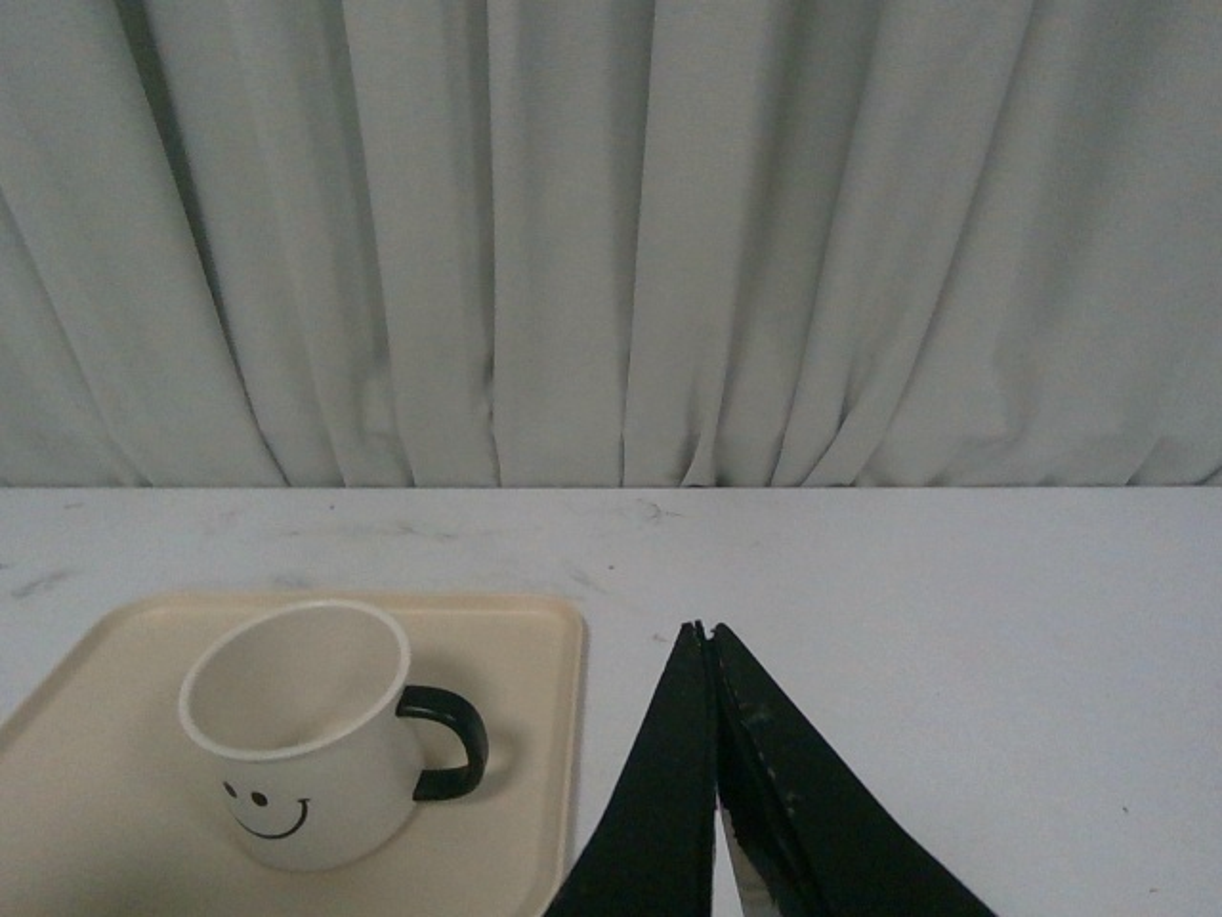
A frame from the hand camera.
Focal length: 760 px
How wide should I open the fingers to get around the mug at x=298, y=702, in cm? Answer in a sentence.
The mug at x=298, y=702 is approximately 8.7 centimeters in width.
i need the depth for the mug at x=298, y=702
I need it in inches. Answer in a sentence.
The distance from the camera to the mug at x=298, y=702 is 14.8 inches.
